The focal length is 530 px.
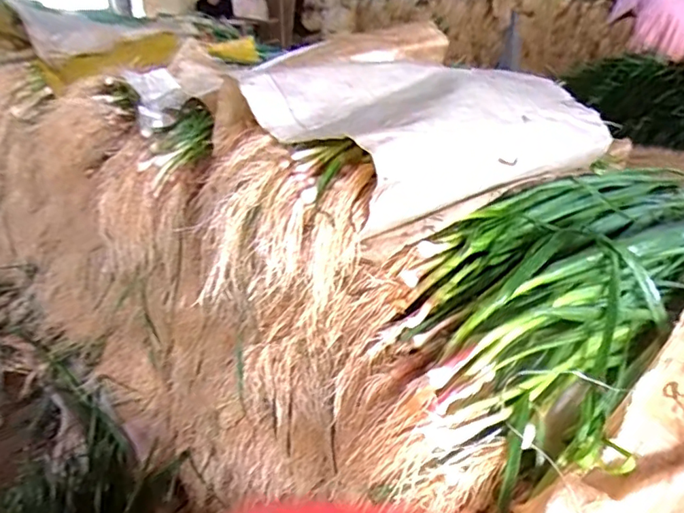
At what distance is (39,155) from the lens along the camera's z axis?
3.779 feet

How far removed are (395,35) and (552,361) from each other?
725 mm

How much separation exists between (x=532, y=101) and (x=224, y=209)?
18.90 inches

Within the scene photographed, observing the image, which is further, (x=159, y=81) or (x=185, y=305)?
(x=159, y=81)

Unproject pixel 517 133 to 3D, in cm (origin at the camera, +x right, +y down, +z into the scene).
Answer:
(23.2, -16.2, 70.0)

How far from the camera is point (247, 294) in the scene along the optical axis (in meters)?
0.583

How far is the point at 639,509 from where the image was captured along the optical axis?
40.1cm

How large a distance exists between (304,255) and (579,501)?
1.050 ft

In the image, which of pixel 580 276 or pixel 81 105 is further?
pixel 81 105

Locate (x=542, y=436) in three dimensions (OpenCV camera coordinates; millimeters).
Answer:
(169, 151, 446)

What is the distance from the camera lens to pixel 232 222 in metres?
0.569

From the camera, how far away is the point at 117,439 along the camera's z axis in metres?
1.019

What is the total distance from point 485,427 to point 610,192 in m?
0.361

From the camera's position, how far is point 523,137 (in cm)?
70.6

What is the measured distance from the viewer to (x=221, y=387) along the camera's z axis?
69.5 centimetres

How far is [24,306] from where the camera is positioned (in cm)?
129.4

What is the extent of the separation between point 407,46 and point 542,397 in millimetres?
717

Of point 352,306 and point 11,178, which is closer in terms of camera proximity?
point 352,306

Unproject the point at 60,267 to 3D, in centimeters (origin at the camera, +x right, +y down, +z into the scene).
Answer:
(-60.6, 2.3, 114.1)

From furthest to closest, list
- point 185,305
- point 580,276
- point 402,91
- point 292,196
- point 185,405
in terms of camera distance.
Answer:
point 185,405
point 185,305
point 402,91
point 292,196
point 580,276

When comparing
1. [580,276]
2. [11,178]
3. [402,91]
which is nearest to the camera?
[580,276]

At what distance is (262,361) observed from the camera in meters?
0.563

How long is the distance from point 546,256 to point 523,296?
0.177 ft
